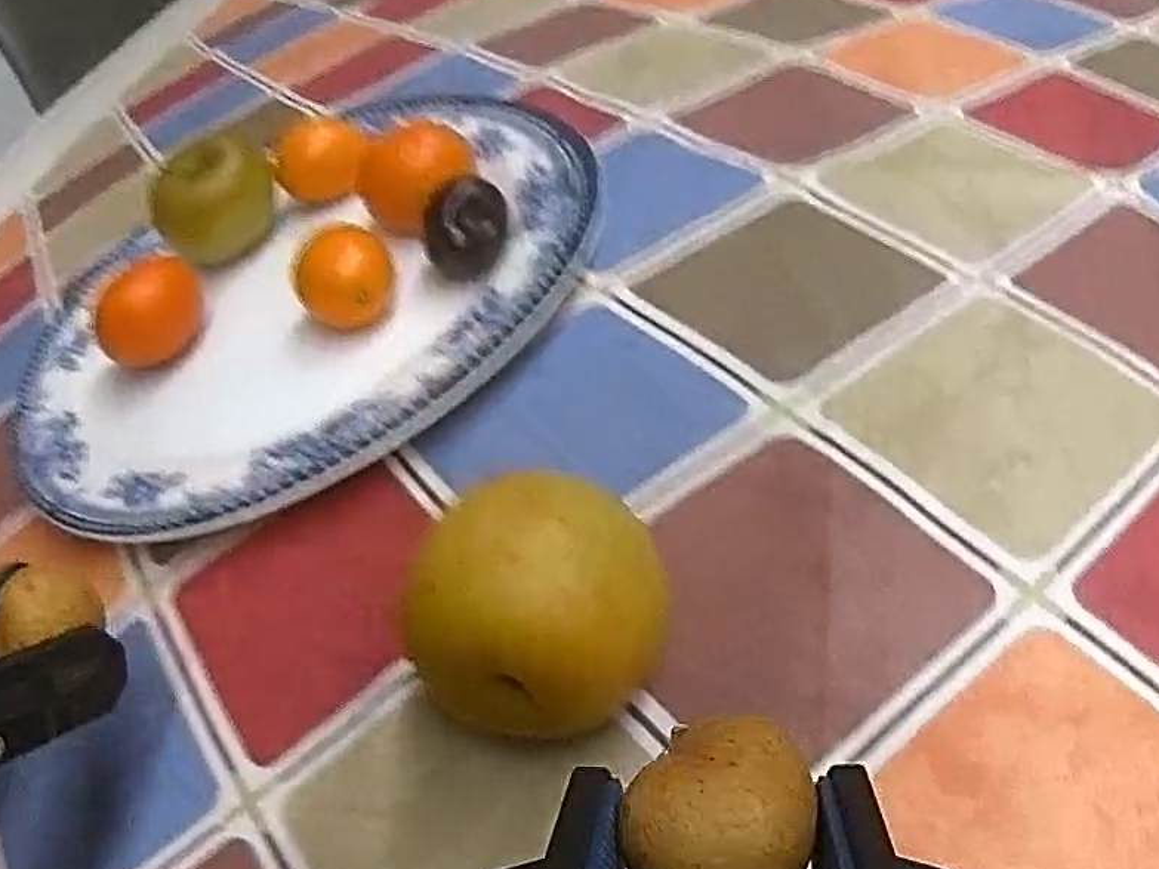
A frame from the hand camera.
**Jaw opening for the yellowish fruit at (535, 615)?**
Approximately 4.6 cm.

**Which object, the green apple at (213, 194) or the yellowish fruit at (535, 615), has more distance to the camera?**
The green apple.

**Camera distance of the blue-and-white plate?**
Approximately 23.7 cm.

**Say how far the yellowish fruit at (535, 615) is from the green apple at (213, 194).**
Approximately 22.6 cm.

